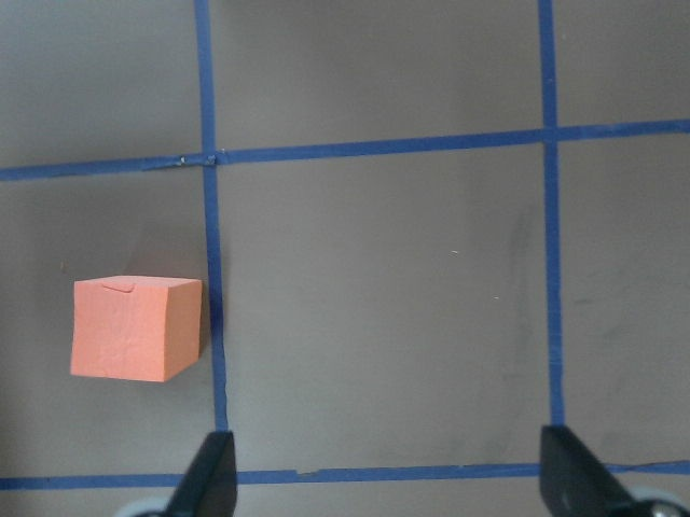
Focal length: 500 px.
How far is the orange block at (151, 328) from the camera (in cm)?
31.5
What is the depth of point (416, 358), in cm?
36.0
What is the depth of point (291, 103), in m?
0.357
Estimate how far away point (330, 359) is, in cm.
36.3
